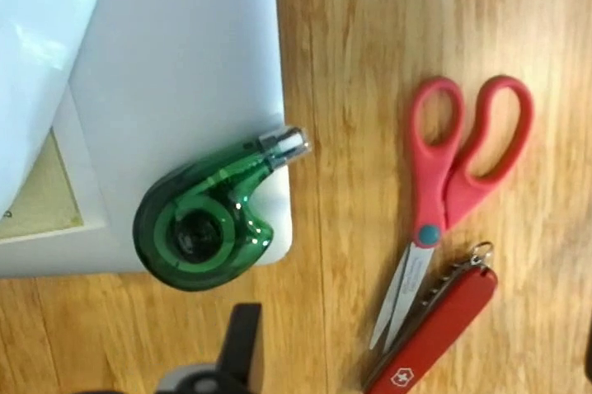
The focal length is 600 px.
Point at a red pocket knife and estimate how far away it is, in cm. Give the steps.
Position in the image: (457, 301)
Edge pixels: (416, 314), (451, 344)
Size in pixels = √((451 - 416)² + (344 - 314)²) = 46 px
Real size ≈ 2.2 cm
Distance from the camera = focal length · real size / size in pixels = 600 · 2.2 / 46 = 28.7 cm
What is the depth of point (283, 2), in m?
0.243
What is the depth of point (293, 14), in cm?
24.5
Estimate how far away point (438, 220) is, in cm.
26.7
